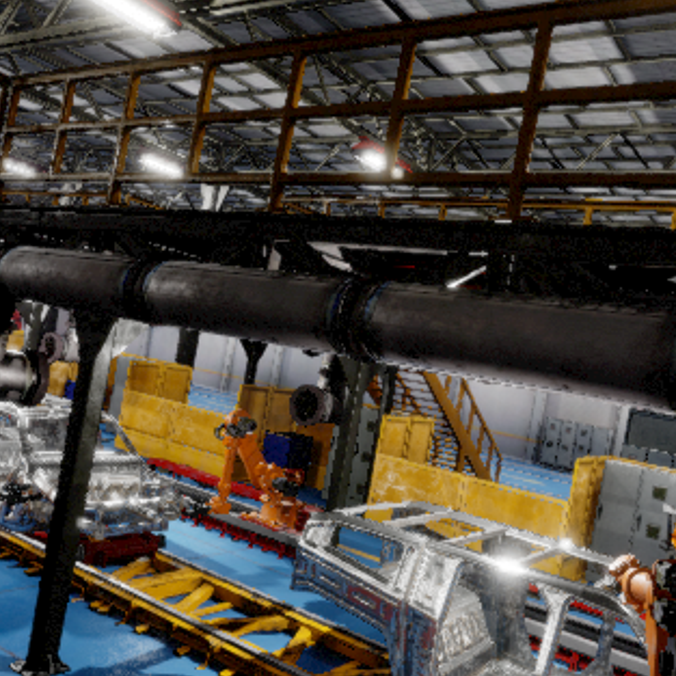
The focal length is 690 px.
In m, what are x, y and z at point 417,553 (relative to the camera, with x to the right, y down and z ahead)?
(0.69, 1.80, 5.60)

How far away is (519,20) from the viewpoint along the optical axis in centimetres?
424

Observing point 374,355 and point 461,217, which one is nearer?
point 374,355

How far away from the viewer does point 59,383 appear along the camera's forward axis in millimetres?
21683

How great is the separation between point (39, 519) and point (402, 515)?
4.64m

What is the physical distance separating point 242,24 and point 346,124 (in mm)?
2638

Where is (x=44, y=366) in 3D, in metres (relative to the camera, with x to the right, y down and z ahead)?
(-2.83, 0.30, 7.32)

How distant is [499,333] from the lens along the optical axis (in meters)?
3.44

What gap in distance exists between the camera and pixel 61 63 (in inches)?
714

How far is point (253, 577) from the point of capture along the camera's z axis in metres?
9.74

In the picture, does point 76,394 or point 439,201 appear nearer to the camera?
point 76,394

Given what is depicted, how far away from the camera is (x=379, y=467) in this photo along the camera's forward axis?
530 inches

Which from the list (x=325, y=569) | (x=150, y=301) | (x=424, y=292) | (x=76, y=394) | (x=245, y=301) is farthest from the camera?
(x=76, y=394)

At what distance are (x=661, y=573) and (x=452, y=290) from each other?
5.92 feet

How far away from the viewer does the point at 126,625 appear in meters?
7.69

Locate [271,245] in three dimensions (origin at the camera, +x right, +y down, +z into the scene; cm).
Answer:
(-45, -68, 530)

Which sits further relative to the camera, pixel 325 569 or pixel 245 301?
pixel 325 569

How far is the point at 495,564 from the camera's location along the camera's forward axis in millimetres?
5224

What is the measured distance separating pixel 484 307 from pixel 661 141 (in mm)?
13504

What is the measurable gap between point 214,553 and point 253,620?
9.74 ft

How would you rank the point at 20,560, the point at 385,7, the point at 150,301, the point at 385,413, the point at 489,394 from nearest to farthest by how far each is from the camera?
the point at 150,301, the point at 20,560, the point at 385,7, the point at 385,413, the point at 489,394

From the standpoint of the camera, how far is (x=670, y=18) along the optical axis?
10129mm

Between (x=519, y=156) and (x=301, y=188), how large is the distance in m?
22.9
